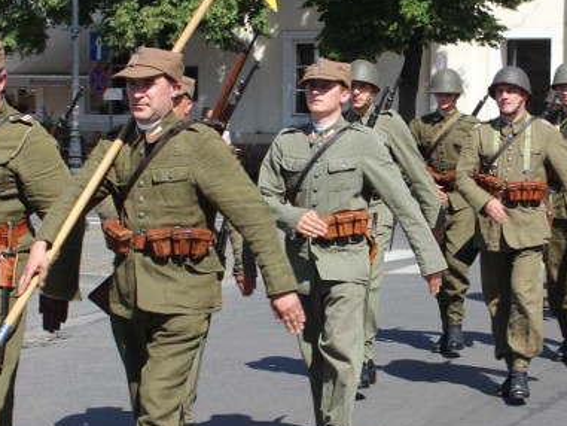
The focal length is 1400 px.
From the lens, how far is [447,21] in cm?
2784

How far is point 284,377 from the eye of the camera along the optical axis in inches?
370

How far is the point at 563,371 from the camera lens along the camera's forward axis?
955 centimetres

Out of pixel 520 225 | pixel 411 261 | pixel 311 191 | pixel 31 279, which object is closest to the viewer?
pixel 31 279

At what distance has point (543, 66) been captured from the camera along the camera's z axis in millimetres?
32335

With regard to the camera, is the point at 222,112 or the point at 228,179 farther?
the point at 222,112

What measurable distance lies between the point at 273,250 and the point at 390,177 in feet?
4.97

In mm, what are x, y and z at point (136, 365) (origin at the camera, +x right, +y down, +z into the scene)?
(-574, 594, 5483)

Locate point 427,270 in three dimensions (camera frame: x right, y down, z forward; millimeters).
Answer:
(683, 271, 6632)

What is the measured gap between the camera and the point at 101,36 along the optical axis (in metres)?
30.1

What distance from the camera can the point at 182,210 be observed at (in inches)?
208

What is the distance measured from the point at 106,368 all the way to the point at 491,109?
23.7 m

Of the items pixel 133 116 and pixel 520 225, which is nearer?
pixel 133 116

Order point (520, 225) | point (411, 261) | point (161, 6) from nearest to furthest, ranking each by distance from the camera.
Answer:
point (520, 225), point (411, 261), point (161, 6)

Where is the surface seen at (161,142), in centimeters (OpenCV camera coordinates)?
(-46, -26, 528)

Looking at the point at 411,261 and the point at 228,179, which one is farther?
the point at 411,261

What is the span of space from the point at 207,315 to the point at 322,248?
4.29ft

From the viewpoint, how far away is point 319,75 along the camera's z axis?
6594 mm

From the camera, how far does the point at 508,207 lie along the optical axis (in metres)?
8.52

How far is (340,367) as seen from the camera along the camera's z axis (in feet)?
21.3

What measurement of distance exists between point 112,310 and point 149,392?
0.41 metres

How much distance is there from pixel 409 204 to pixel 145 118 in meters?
1.84

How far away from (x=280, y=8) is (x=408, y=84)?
5212 mm
